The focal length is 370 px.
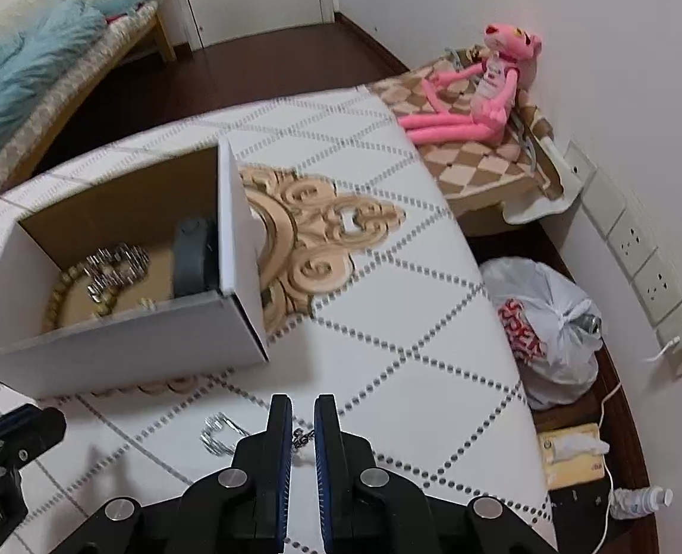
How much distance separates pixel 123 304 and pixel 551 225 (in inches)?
30.33

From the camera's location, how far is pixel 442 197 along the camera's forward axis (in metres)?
0.267

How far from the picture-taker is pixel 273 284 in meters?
0.223

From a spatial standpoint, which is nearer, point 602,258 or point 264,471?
point 264,471

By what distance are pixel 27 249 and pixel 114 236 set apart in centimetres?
7.3

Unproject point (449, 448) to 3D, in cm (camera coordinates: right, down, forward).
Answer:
(5.6, 8.2, 16.1)

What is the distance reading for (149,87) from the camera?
61.46 inches

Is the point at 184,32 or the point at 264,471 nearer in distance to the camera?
the point at 264,471

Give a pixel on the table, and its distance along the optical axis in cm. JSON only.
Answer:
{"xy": [369, 374], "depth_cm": 18.7}

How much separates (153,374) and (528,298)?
0.535 metres

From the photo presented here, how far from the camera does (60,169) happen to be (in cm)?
35.1

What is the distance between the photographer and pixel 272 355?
0.642 feet

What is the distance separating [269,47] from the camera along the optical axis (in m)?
1.721

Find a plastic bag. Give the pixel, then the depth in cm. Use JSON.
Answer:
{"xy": [552, 324], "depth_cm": 47.7}

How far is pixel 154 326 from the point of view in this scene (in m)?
0.141

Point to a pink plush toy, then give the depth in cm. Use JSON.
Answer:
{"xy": [477, 91], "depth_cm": 65.6}

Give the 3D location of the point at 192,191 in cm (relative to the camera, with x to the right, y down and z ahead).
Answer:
(-9.7, -5.9, 22.6)

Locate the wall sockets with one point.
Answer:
(643, 258)

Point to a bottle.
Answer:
(641, 500)

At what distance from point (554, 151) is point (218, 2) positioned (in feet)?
6.973

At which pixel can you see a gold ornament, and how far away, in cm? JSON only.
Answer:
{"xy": [321, 240], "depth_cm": 24.3}

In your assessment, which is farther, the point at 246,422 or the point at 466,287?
the point at 466,287

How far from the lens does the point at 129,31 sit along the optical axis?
3.583 feet
